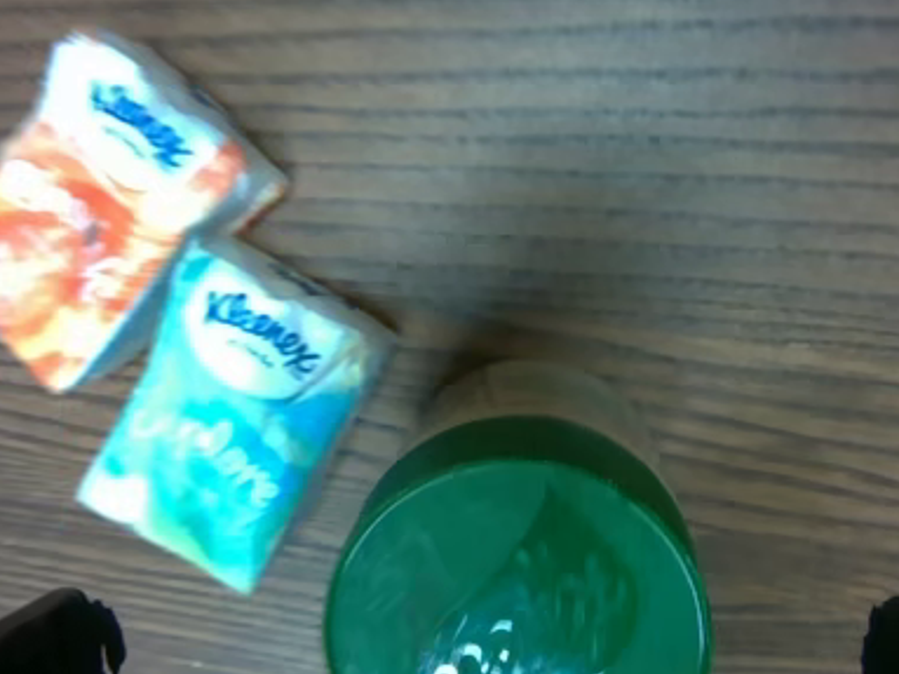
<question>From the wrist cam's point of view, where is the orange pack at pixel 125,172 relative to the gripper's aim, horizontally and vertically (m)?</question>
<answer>0.085 metres to the left / 0.037 metres up</answer>
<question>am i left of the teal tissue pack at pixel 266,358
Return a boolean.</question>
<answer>false</answer>
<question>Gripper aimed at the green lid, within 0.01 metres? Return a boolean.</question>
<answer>false</answer>
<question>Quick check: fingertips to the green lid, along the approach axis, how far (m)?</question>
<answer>0.022 metres</answer>
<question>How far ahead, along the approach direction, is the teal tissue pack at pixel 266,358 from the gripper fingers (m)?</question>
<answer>0.086 metres</answer>
